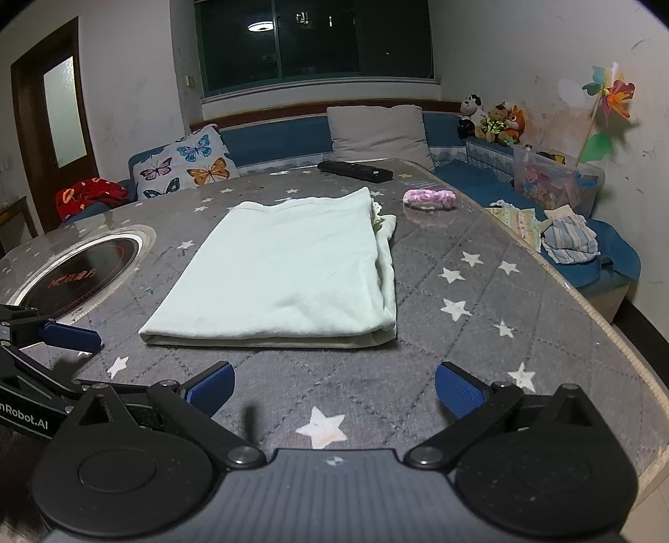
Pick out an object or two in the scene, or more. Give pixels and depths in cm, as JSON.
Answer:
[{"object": "folded cloth", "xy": [288, 271], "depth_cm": 23.4}]

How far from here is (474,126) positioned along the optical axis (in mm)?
1667

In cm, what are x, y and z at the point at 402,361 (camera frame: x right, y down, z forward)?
(4.1, 4.4, 18.6)

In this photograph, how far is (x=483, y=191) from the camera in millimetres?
1324

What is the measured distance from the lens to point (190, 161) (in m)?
1.530

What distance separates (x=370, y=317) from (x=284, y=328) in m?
0.054

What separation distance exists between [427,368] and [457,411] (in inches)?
2.87

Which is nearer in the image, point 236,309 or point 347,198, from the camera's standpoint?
point 236,309

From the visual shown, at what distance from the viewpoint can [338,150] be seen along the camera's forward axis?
1708 millimetres

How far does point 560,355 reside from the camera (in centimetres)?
17.1

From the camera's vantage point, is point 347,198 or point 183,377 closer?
point 183,377

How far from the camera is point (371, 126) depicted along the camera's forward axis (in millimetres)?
1647

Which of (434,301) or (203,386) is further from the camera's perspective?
(434,301)

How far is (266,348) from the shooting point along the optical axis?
0.668ft

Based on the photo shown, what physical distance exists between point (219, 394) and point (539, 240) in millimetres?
1080

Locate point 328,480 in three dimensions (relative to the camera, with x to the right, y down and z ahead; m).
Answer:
(-0.001, 0.035, 0.050)

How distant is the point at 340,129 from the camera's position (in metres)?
1.659

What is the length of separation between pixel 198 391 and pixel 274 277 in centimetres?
14.3
